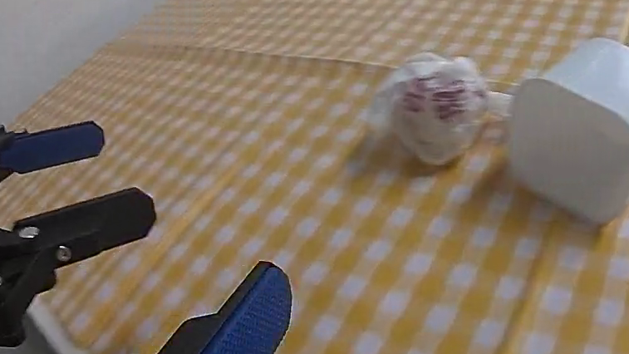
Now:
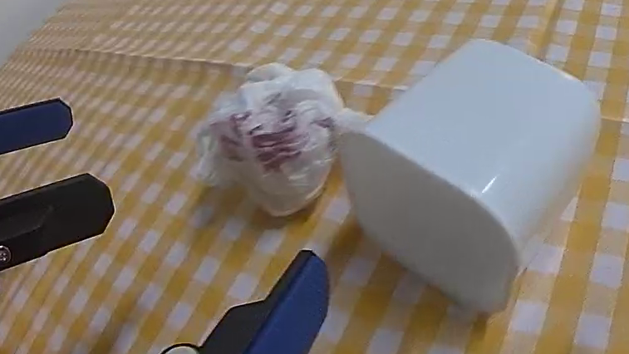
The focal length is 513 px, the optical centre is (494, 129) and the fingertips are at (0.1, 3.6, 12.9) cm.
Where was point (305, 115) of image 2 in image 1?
[468, 84]
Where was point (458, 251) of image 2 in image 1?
[592, 172]
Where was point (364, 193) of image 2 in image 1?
[519, 136]
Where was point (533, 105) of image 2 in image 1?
out of view
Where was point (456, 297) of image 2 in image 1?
[579, 215]
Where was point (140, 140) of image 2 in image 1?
[277, 116]
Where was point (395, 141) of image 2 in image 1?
[566, 84]
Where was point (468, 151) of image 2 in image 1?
[608, 93]
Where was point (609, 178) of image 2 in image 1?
out of view
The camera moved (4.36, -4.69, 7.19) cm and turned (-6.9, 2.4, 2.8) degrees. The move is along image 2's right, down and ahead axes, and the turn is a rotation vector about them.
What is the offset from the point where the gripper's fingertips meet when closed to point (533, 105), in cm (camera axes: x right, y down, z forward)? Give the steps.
Same point in image 1: out of view, so can't triangulate
Depth ~ 14.0 cm
Right of the camera = (x - centre x) * depth / focal length = (533 - 494) * 14.0 / 513 = 1.1 cm
Down from the camera = (y - centre y) * depth / focal length = (105 - 129) * 14.0 / 513 = -0.7 cm
Offset = (right, down, depth) - fingertips = (1.1, -0.7, 14.0) - (0.1, 3.6, 12.9) = (1.0, -4.3, 1.1) cm
Between the fingers? no
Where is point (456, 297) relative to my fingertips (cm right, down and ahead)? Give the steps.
Same point in image 1: (579, 215)
Lens distortion: small
Without the rotation = (579, 215) rotated by (6.9, -2.4, -2.8) degrees = (559, 148)
Shift in y = 148 - 297 = -149 px
Pixels from centre = 148 - 129 = 19 px
Depth = (focal length * move down - pixels from centre * move ahead) / shift = (513 * (-4.69) - 19 * 7.19) / (-149) = (-2405.97 - 136.61) / (-149) = -2542.58 / (-149) = 17.1 cm
Right of the camera ~ -1.3 cm
Down from the camera ~ 5.8 cm
Offset = (right, down, depth) - fingertips = (-1.3, 5.8, 17.1) - (0.1, 3.6, 12.9) = (-1.4, 2.2, 4.2) cm
Between the fingers? no
